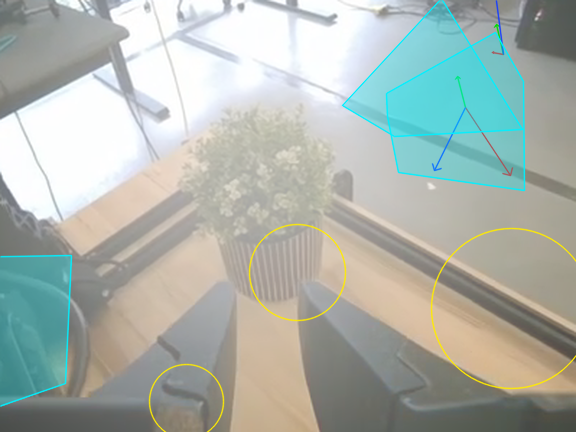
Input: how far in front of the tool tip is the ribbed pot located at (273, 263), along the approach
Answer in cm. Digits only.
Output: 39.0
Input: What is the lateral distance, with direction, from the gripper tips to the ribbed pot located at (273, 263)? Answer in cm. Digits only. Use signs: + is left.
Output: -4.3
